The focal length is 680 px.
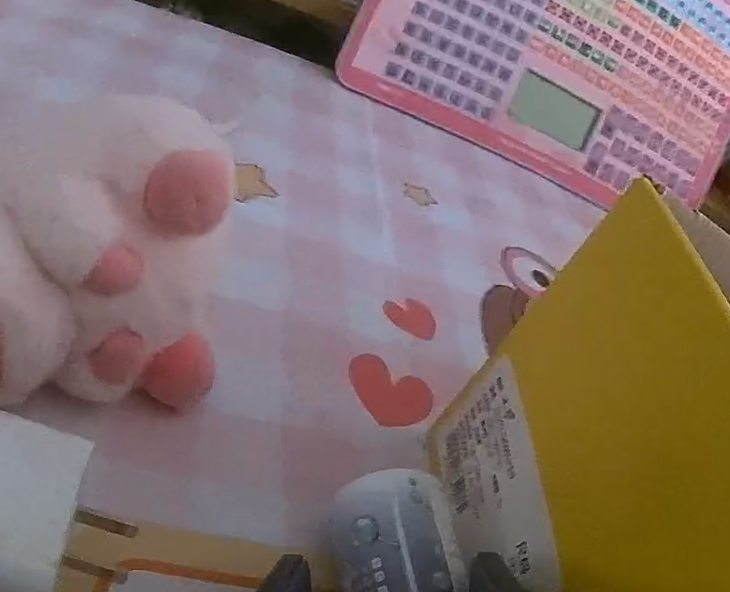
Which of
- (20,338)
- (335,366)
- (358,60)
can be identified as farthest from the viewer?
(358,60)

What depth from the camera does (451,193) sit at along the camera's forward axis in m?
0.394

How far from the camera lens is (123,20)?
0.388 m

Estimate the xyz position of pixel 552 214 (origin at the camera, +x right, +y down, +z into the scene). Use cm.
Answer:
(12.4, -5.7, 44.8)

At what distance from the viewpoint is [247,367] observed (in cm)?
22.5

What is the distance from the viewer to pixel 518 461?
181 millimetres

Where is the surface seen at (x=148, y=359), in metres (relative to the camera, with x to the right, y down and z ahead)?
(-0.058, 0.016, 0.178)

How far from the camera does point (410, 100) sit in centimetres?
45.2

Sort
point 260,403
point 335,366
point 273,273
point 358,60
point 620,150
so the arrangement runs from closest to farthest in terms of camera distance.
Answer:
point 260,403, point 335,366, point 273,273, point 358,60, point 620,150

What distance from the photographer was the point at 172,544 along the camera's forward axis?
0.165m

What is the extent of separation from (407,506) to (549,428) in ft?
0.141

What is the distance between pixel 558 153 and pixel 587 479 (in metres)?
0.376

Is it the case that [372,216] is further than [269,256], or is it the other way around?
[372,216]

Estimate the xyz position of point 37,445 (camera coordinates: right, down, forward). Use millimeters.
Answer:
(-74, 31, 139)

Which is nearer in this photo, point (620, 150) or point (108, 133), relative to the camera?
point (108, 133)

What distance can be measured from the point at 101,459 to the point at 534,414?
0.120 meters

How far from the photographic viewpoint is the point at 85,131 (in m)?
0.158

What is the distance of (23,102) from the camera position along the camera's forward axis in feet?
0.926

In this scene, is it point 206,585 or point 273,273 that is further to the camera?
point 273,273

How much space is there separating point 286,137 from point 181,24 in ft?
0.457

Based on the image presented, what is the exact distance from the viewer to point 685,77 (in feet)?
1.597

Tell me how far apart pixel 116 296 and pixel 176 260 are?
17mm
